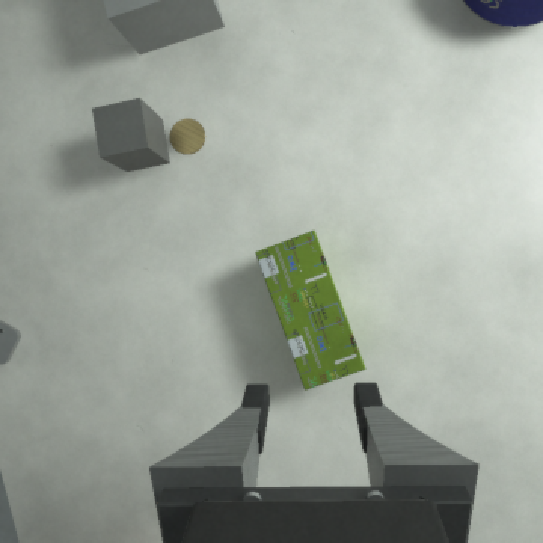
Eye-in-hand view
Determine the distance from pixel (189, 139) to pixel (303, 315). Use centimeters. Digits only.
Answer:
15.2
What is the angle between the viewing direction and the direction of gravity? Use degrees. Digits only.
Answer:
9
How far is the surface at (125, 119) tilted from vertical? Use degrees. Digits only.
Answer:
90
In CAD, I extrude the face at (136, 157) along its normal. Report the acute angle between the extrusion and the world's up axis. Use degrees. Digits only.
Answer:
89
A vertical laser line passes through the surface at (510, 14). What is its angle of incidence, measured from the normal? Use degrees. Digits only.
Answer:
90
